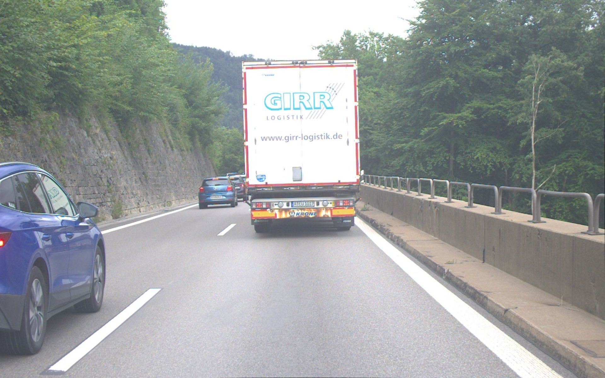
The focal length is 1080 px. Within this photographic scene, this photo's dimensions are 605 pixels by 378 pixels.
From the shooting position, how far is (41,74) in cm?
2859

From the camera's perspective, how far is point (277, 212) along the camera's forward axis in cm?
2348

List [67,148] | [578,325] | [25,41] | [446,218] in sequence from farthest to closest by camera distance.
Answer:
[67,148] > [25,41] > [446,218] > [578,325]

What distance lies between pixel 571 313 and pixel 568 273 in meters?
1.11

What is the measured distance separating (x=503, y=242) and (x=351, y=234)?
33.4 feet

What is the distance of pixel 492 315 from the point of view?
1128 centimetres

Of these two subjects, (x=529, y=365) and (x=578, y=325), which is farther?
(x=578, y=325)

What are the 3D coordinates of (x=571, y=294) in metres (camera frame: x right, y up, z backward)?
(2.81, -1.12, -11.22)

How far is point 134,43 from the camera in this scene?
47.4 metres

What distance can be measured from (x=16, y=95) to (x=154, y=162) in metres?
23.7

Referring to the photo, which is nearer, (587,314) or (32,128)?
(587,314)

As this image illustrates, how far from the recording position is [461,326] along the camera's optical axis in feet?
34.5

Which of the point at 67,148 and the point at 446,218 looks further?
the point at 67,148

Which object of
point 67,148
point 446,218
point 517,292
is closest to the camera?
point 517,292

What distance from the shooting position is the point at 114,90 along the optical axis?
3977cm

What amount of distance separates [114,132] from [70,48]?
8.97m

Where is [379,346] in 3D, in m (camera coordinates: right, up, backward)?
(0.70, -1.40, -9.48)

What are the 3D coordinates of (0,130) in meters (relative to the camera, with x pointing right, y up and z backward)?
(-7.34, 1.32, -26.39)

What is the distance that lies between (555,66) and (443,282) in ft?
220

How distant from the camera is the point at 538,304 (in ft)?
36.2

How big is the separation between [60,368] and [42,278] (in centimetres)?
87

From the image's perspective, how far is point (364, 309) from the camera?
39.2ft

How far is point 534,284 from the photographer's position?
12.8 metres
